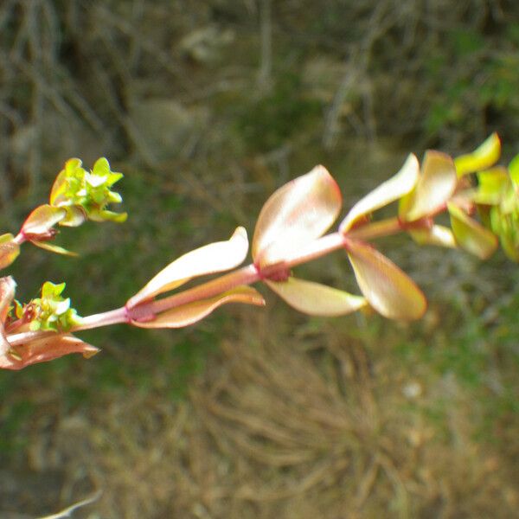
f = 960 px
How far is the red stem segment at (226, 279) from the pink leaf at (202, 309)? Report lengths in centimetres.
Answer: 0.6cm
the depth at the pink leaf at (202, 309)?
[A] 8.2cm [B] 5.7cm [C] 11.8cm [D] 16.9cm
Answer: C
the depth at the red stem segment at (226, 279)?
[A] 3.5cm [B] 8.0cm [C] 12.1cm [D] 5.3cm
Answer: C
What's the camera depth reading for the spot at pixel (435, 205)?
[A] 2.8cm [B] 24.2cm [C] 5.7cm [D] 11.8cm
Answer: D
